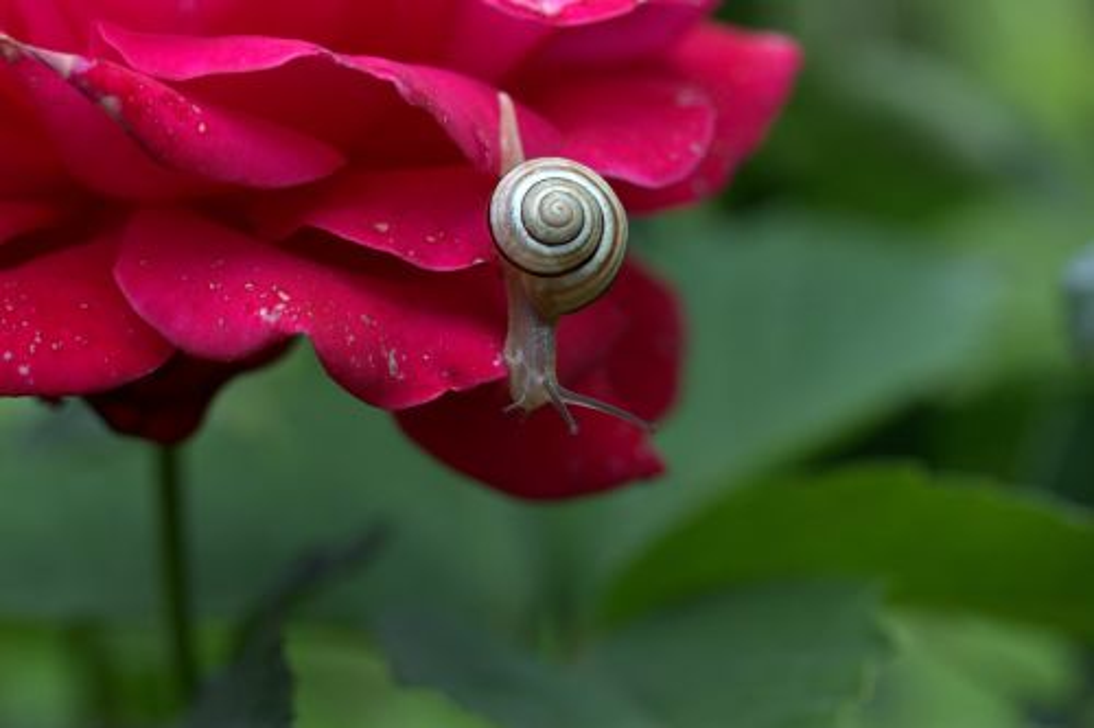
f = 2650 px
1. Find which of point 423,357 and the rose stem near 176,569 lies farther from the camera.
Comparing how far point 423,357 and the rose stem near 176,569 are from the camera, the farther is the rose stem near 176,569.
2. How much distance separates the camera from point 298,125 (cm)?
The estimated depth of point 298,125 from the camera is 32.9 cm.
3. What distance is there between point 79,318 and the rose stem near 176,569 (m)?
The real-world distance between point 79,318 and the rose stem near 176,569 is approximately 0.085 m.
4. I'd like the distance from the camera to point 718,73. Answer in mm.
The estimated depth of point 718,73 from the camera is 386 mm.
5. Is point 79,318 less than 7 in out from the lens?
No
